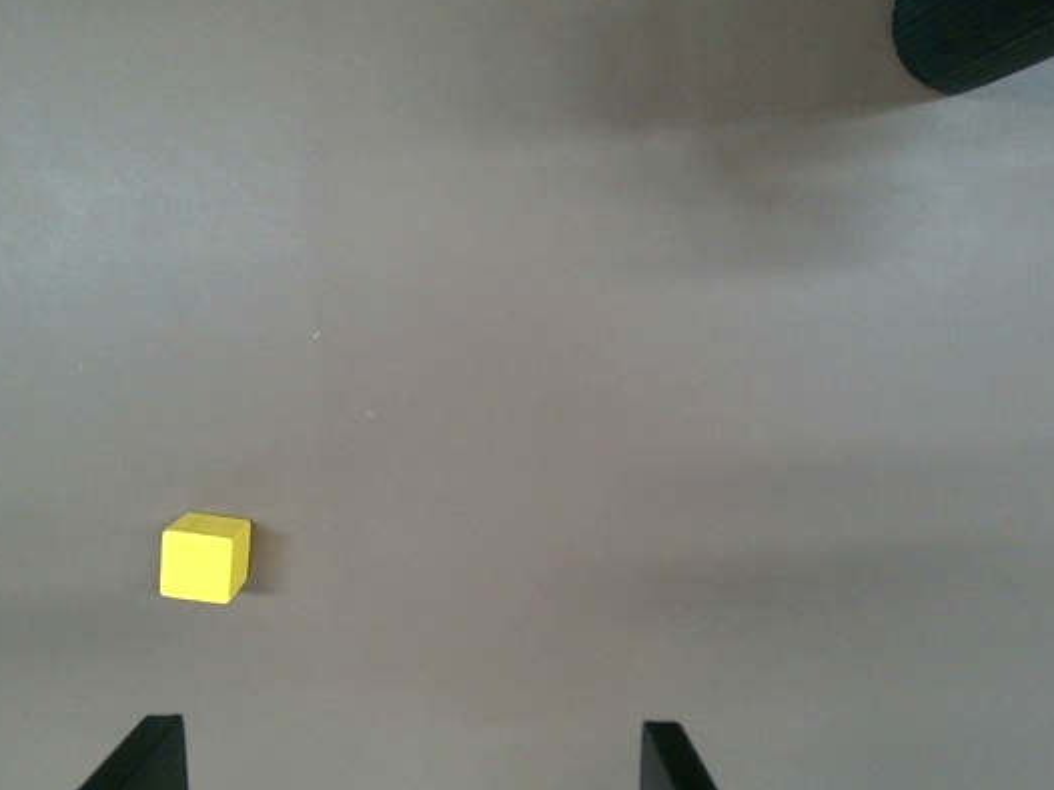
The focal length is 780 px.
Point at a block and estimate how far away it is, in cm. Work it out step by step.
Position in the image: (205, 560)
Opposite edges: (201, 603), (209, 513)
Apparent span = √((209 - 201)² + (603 - 513)²) = 90 px
Physical span ≈ 6.6 cm
Distance from the camera = focal length · physical span / apparent span = 780 · 6.6 / 90 = 57.2 cm
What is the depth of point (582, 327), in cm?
55.8
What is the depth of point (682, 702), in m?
0.613
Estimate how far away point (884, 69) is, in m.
0.525
